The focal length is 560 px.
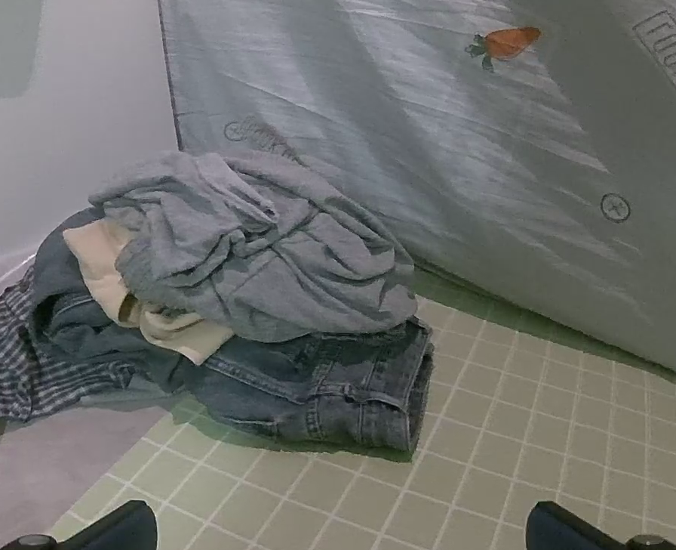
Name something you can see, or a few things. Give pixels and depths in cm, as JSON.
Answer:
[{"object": "blue checked shirt", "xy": [10, 374], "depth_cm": 45.0}, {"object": "green grid mat", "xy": [456, 489], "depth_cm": 39.4}, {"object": "crumpled grey garment", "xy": [265, 245], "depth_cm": 45.7}, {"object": "white board", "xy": [25, 49], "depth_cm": 53.9}]

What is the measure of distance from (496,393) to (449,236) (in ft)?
0.62

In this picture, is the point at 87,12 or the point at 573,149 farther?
the point at 87,12

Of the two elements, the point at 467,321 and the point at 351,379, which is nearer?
the point at 351,379

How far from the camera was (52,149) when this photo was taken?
0.60 meters

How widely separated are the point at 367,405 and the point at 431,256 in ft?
0.85

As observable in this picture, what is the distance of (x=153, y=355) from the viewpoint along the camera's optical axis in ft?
1.51

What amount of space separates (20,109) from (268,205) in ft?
1.14

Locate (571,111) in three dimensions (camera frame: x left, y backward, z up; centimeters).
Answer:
(-20.7, -46.6, 15.4)

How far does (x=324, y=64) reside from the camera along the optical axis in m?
0.59

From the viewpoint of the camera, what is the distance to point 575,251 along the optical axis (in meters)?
0.53

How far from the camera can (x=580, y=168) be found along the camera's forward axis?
0.48m

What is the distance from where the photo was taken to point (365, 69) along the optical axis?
1.833 feet

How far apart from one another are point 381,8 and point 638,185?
29.3cm

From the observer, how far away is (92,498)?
374mm

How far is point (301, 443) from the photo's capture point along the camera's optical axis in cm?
43.4

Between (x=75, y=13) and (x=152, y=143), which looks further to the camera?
(x=152, y=143)

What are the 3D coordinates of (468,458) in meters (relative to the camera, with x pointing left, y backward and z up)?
(-0.104, -0.422, -0.143)
